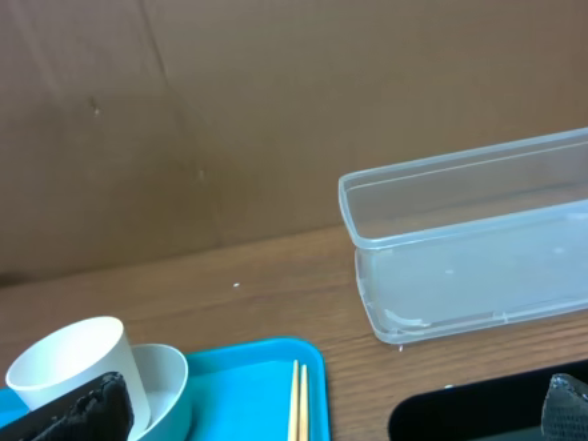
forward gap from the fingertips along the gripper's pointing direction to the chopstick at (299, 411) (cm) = 17.2
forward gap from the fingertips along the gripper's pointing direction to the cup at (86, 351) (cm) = 17.5
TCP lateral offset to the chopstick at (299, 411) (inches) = left by 1.1
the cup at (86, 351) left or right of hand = left
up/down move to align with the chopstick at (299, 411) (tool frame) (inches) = down by 7.3
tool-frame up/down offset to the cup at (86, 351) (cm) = down by 13.1
